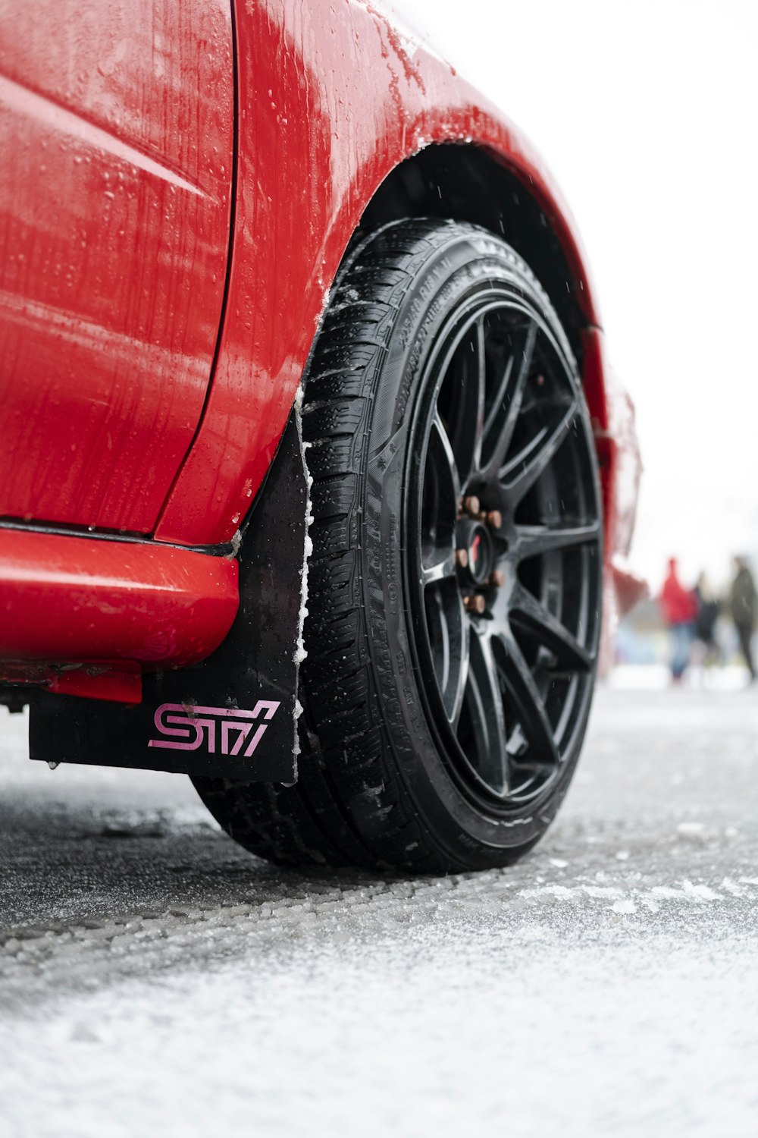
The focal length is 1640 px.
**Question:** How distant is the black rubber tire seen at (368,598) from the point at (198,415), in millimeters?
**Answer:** about 231 mm

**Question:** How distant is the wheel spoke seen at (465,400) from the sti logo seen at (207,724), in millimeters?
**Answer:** about 470 mm

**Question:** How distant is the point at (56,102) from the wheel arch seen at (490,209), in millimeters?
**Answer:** about 725 mm

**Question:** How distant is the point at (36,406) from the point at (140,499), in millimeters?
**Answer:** about 133 mm

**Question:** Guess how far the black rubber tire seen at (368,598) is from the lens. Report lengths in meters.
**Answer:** about 1.471 m

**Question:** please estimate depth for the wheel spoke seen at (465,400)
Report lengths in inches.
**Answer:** about 66.8 in

